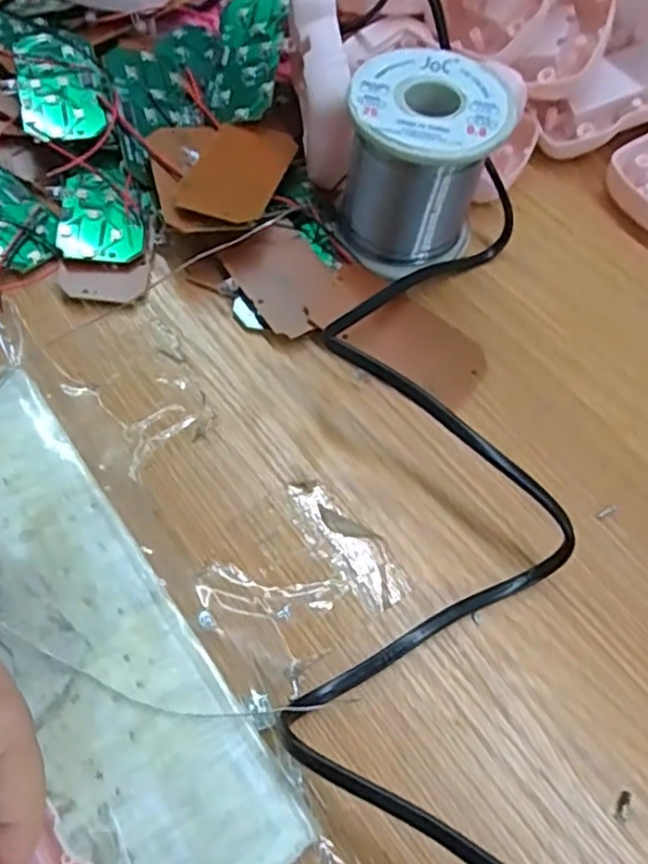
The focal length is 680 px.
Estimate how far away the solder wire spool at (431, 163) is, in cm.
28.2
